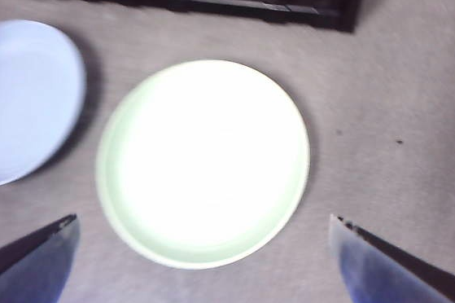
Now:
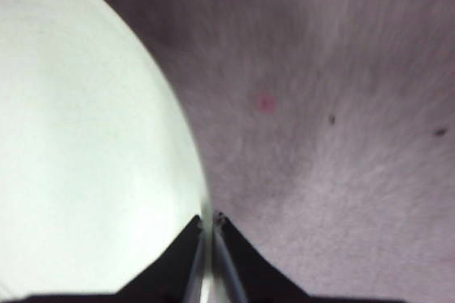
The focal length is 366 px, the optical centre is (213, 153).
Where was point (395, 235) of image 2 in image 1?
[379, 201]
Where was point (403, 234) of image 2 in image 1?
[383, 200]
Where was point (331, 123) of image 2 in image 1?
[338, 133]
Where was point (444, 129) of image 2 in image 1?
[402, 139]
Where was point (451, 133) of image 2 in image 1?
[406, 141]
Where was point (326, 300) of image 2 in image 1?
on the gripper
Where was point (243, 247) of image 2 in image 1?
on the gripper
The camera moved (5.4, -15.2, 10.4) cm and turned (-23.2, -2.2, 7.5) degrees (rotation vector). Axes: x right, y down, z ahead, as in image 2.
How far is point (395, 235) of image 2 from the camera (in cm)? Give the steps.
Match in image 1: (379, 201)
Lens distortion: small
Corrected for the turn = (379, 201) rotated by (23.2, 2.2, -7.5) degrees = (399, 25)
Parallax in y = 25 − 235 = -210 px
Pixels from centre = 25 − 153 = -128 px
Depth = (focal length × move down − pixels from centre × move ahead) / parallax = (366 × (-15.2) − (-128) × 10.4) / (-210) = (-5563.2 − (-1331.2)) / (-210) = -4232 / (-210) = 20.2 cm
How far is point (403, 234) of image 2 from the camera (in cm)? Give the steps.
Match in image 1: (383, 200)
Lens distortion: small
Corrected for the turn = (383, 200) rotated by (23.2, 2.2, -7.5) degrees = (403, 23)
Parallax in y = 23 − 234 = -211 px
Pixels from centre = 23 − 153 = -130 px
Depth = (focal length × move down − pixels from centre × move ahead) / parallax = (366 × (-15.2) − (-130) × 10.4) / (-211) = (-5563.2 − (-1352)) / (-211) = -4211.2 / (-211) = 20.0 cm
